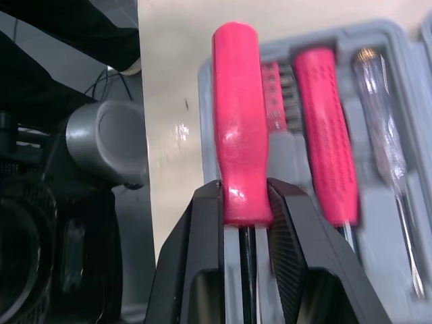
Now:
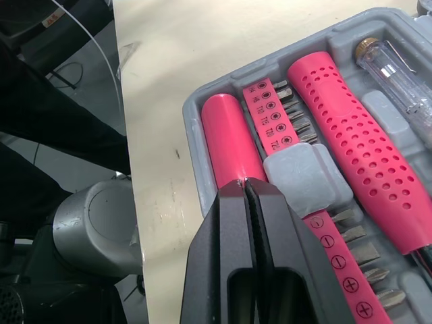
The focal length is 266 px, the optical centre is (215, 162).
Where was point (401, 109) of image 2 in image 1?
[367, 122]
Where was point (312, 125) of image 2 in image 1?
[300, 116]
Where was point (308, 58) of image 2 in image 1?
[315, 54]
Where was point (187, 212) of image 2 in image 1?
[189, 159]
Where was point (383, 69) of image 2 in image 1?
[368, 84]
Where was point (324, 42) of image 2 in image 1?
[333, 40]
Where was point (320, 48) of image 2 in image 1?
[328, 45]
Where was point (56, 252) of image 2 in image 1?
[69, 156]
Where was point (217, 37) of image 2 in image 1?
out of view
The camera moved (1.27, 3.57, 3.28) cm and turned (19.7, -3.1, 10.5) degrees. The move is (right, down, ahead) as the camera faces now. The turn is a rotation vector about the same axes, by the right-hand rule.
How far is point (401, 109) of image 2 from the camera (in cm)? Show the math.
Match in image 1: (367, 122)
Lens distortion: small
Corrected for the turn = (367, 122) rotated by (-19.7, 3.1, -10.5) degrees = (383, 185)
Shift in y = 185 - 109 = 76 px
Pixels from centre = 185 - 162 = 23 px
Depth = (focal length · move down - pixels from centre · move ahead) / shift = (266 · 3.57 - 23 · 3.28) / 76 = (949.62 - 75.44) / 76 = 874.18 / 76 = 11.5 cm
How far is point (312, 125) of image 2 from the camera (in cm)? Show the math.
Match in image 1: (300, 116)
Lens distortion: small
Corrected for the turn = (300, 116) rotated by (-19.7, 3.1, -10.5) degrees = (314, 192)
Shift in y = 192 - 125 = 67 px
Pixels from centre = 192 - 162 = 30 px
Depth = (focal length · move down - pixels from centre · move ahead) / shift = (266 · 3.57 - 30 · 3.28) / 67 = (949.62 - 98.4) / 67 = 851.22 / 67 = 12.7 cm
